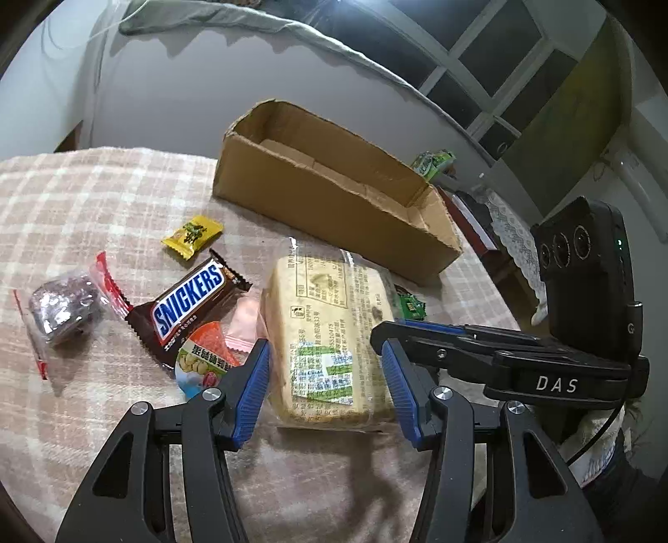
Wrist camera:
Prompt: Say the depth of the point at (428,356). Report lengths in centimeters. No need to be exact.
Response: Approx. 11 cm

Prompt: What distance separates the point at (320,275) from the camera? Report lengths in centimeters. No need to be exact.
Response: Approx. 15 cm

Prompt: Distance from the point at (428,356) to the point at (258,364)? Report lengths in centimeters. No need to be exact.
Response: Approx. 8 cm

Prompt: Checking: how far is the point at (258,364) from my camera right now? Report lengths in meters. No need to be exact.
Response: Approx. 0.10 m

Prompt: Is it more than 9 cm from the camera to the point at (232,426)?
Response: No

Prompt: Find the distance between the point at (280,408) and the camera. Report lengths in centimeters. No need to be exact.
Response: Approx. 11 cm

